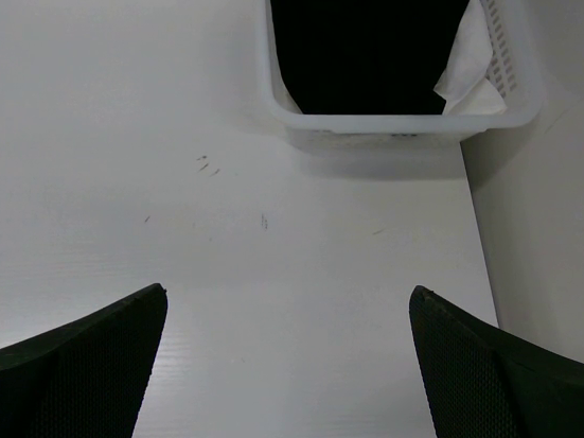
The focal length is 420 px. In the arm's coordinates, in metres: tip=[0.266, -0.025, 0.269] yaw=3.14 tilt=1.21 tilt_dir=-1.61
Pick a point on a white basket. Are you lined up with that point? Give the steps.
White basket: pixel (513, 74)
Going straight down, the gripper lands at: (275, 351)
Gap right in the picture ≈ 0.236 m
Gap up in the picture ≈ 0.271 m
Picture right, in the arm's axes = (cos(yaw), sin(yaw)) = (cos(3.14), sin(3.14)) = (-1.000, 0.002)
Picture up, in the arm's axes = (-sin(yaw), cos(yaw)) = (-0.002, -1.000)
Move = gap right * picture right + gap up * picture up = 0.236 * (-1.000, 0.002) + 0.271 * (-0.002, -1.000) = (-0.237, -0.271) m
Goal = tip + move = (0.266, -0.025) + (-0.237, -0.271) = (0.029, -0.296) m
Distance to move = sqrt((-0.237)^2 + (-0.271)^2) = 0.360 m
Lined up (within 0.02 m)? 0.360 >= 0.02, so no
